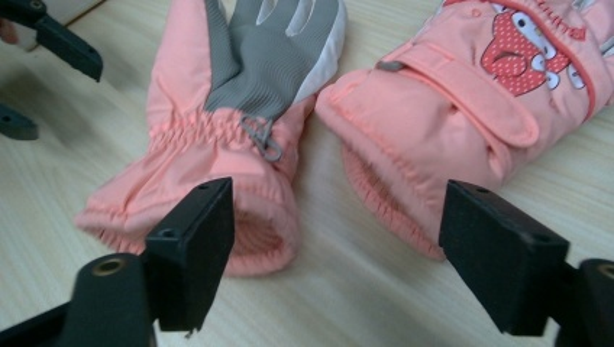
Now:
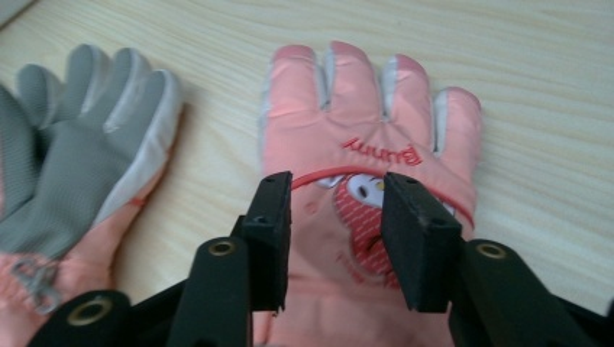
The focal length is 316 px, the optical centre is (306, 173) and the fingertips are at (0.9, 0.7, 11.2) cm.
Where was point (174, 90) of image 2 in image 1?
[343, 10]
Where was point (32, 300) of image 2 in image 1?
[261, 148]
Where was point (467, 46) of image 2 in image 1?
out of view
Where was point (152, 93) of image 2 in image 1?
[327, 8]
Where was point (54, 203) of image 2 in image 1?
[267, 74]
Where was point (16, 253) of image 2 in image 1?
[240, 110]
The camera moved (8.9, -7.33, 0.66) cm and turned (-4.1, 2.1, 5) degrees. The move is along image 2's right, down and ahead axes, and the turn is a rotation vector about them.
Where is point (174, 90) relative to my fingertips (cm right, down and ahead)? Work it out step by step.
Same point in image 1: (343, 10)
Lens distortion: small
With the camera's turn undone = (343, 10) rotated by (4.1, -2.1, -5) degrees = (317, -21)
Parallax in x = 317 - 174 = 143 px
Pixels from centre = 317 - 306 = 11 px
Depth = (focal length * move right - pixels from centre * move ahead) / parallax = (316 * 8.9 - 11 * 0.66) / 143 = (2812.4 - 7.26) / 143 = 2805.14 / 143 = 19.6 cm
Right of the camera = (x - centre x) * depth / focal length = (174 - 306) * 19.6 / 316 = -8.2 cm
Down from the camera = (y - centre y) * depth / focal length = (90 - 173) * 19.6 / 316 = -5.1 cm
Offset = (right, down, depth) - fingertips = (-8.2, -5.1, 19.6) - (0.9, 0.7, 11.2) = (-9.1, -5.8, 8.4) cm
Between the fingers? no
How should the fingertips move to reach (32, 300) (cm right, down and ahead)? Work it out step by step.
Same point in image 1: (261, 148)
Lens distortion: small
With the camera's turn undone = (261, 148) rotated by (4.1, -2.1, -5) degrees = (246, 129)
Parallax in x = 246 - 32 = 214 px
Pixels from centre = 246 - 306 = -60 px
Depth = (focal length * move right - pixels from centre * move ahead) / parallax = (316 * 8.9 - (-60) * 0.66) / 214 = (2812.4 - (-39.6)) / 214 = 2852 / 214 = 13.3 cm
Right of the camera = (x - centre x) * depth / focal length = (32 - 306) * 13.3 / 316 = -11.5 cm
Down from the camera = (y - centre y) * depth / focal length = (300 - 173) * 13.3 / 316 = 5.3 cm
Offset = (right, down, depth) - fingertips = (-11.5, 5.3, 13.3) - (0.9, 0.7, 11.2) = (-12.4, 4.6, 2.1) cm
Between the fingers? no
